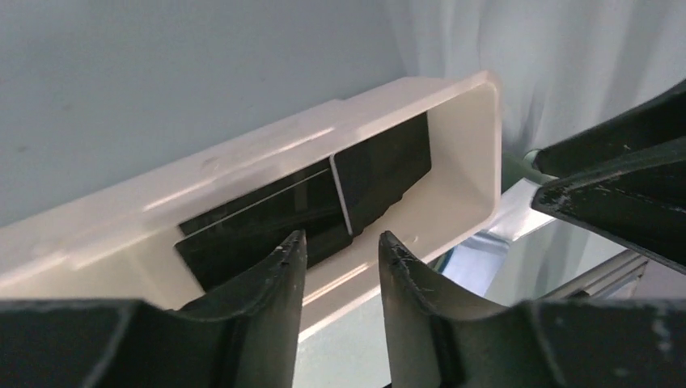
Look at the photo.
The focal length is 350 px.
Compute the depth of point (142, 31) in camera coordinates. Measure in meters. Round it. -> Roughly 0.15 m.
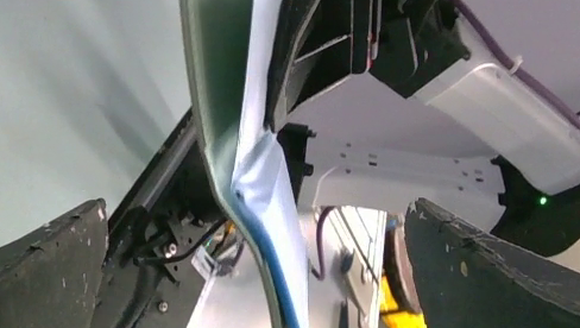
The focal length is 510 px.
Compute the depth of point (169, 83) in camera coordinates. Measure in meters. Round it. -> Roughly 0.60 m.
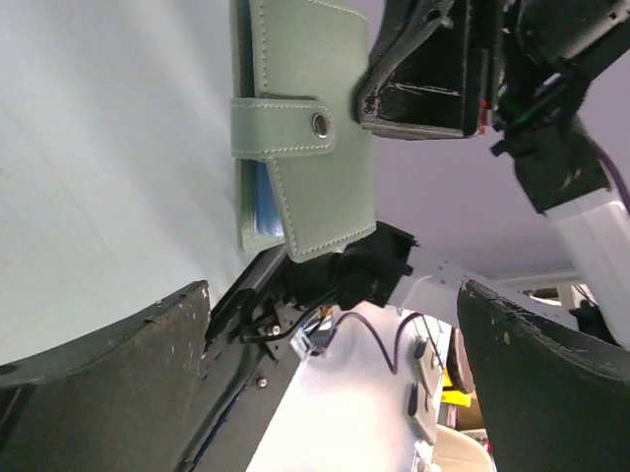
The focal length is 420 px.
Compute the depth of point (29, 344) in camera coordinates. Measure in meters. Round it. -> Roughly 0.28 m.
